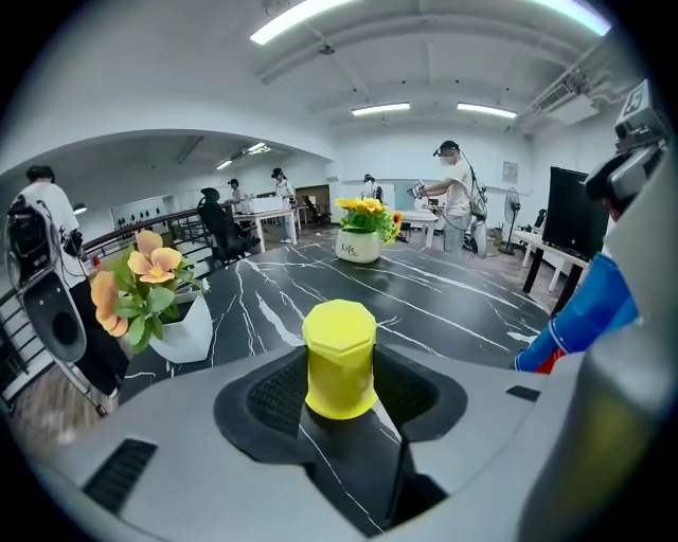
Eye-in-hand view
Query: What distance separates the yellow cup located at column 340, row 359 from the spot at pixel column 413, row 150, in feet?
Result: Around 17.6 ft.
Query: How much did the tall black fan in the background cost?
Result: The photo can't show what the fan cost.
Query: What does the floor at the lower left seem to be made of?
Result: Wood, or something wood-look.
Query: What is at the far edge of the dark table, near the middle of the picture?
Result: It's a pale pot of yellow flowers.
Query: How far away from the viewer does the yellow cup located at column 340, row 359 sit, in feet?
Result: It's 0.3 ft away.
